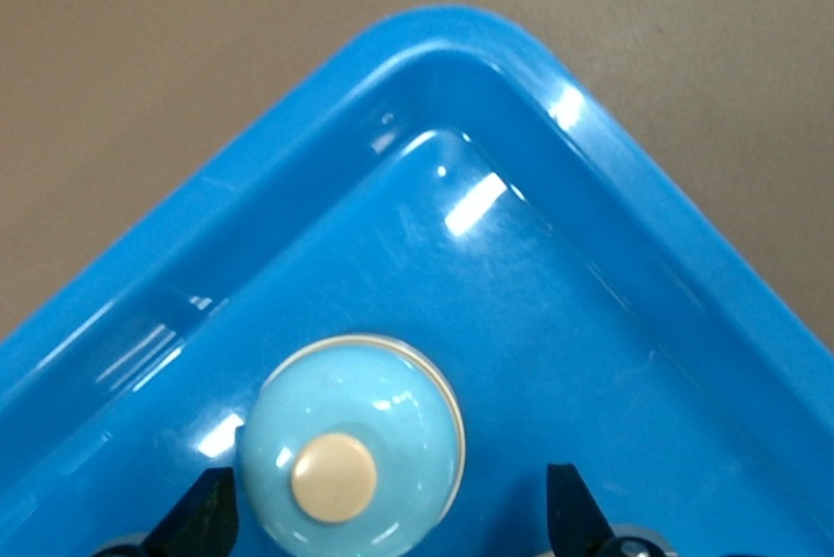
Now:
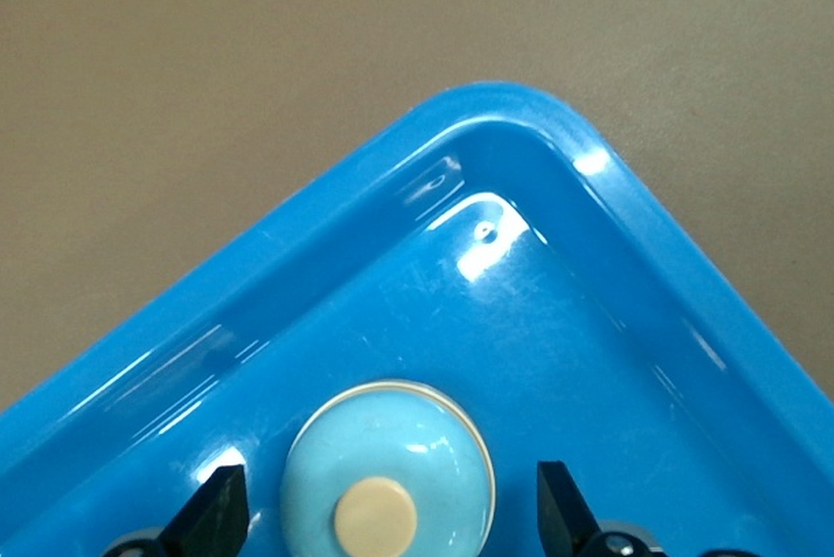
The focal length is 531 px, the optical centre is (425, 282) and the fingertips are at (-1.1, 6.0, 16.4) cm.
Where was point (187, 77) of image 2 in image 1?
[112, 25]
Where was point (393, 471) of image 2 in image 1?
[351, 426]
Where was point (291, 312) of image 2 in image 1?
[247, 267]
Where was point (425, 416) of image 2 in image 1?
[387, 370]
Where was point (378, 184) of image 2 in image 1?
[321, 124]
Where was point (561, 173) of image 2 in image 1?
[518, 105]
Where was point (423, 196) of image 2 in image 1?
[372, 136]
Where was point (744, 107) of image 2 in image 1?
[714, 21]
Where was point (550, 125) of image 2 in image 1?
[501, 50]
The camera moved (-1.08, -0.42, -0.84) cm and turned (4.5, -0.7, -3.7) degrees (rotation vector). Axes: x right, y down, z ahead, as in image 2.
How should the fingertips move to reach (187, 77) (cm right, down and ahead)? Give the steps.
In image 1: (112, 25)
Lens distortion: small
Without the rotation = (112, 25) rotated by (-4.5, 0.7, 3.7) degrees = (147, 58)
Shift in x = 147 - 187 = -40 px
Pixels from centre = 147 - 425 = -278 px
Depth = (focal length × move right - pixels from centre × move ahead) / shift = (531 × (-1.08) - (-278) × (-0.84)) / (-40) = (-573.48 - 233.52) / (-40) = -807 / (-40) = 20.2 cm
Right of the camera = (x - centre x) × depth / focal length = (187 - 425) × 20.2 / 531 = -9.1 cm
Down from the camera = (y - centre y) × depth / focal length = (77 - 282) × 20.2 / 531 = -7.8 cm
From the fingertips = (right, down, depth) - fingertips = (-9.1, -7.8, 20.2) - (-1.1, 6.0, 16.4) = (-8.0, -13.8, 3.8) cm
Is that point where the fingertips would close? no
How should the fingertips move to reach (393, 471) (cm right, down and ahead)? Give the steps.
In image 1: (351, 426)
Lens distortion: small
Without the rotation = (351, 426) rotated by (-4.5, 0.7, 3.7) degrees = (345, 466)
Shift in x = 345 - 393 = -48 px
Pixels from centre = 345 - 425 = -80 px
Depth = (focal length × move right - pixels from centre × move ahead) / shift = (531 × (-1.08) - (-80) × (-0.84)) / (-48) = (-573.48 - 67.2) / (-48) = -640.68 / (-48) = 13.3 cm
Right of the camera = (x - centre x) × depth / focal length = (393 - 425) × 13.3 / 531 = -0.8 cm
Down from the camera = (y - centre y) × depth / focal length = (471 - 282) × 13.3 / 531 = 4.7 cm
From the fingertips = (right, down, depth) - fingertips = (-0.8, 4.7, 13.3) - (-1.1, 6.0, 16.4) = (0.3, -1.3, -3.1) cm
Is that point where the fingertips would close? maybe
